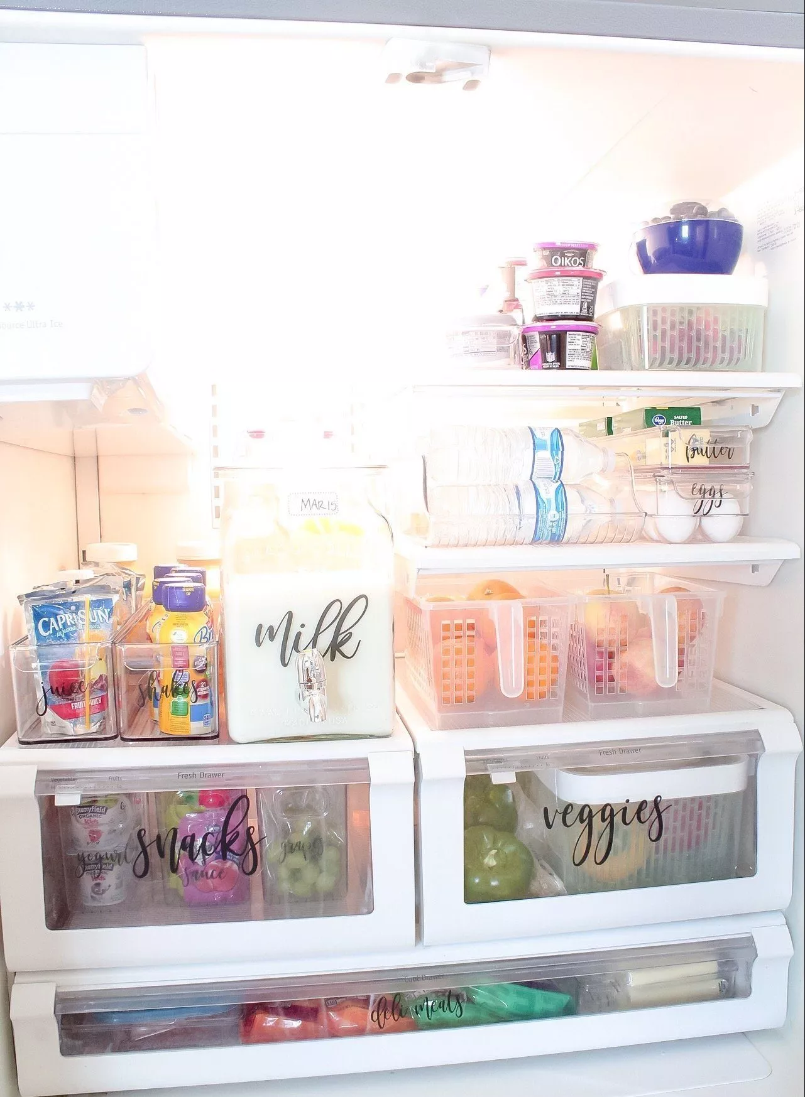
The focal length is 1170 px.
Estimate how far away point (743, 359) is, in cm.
130.3
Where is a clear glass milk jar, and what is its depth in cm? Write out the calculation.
Pixel: (308, 605)
Endpoints: (301, 468), (312, 736)
Span in pixels = sqrt((312 - 301)^2 + (736 - 468)^2) = 268 px
Physical span ≈ 27.4 cm
Distance from the camera = focal length * physical span / span in pixels = 1170 * 27.4 / 268 = 119.6 cm
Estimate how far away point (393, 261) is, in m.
1.641
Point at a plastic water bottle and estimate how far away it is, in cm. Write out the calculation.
Pixel: (513, 455)
Endpoints: (425, 453), (614, 455)
Span in pixels = sqrt((614 - 425)^2 + (455 - 453)^2) = 189 px
Physical span ≈ 20.2 cm
Distance from the camera = focal length * physical span / span in pixels = 1170 * 20.2 / 189 = 125.0 cm
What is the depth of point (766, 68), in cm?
110.3
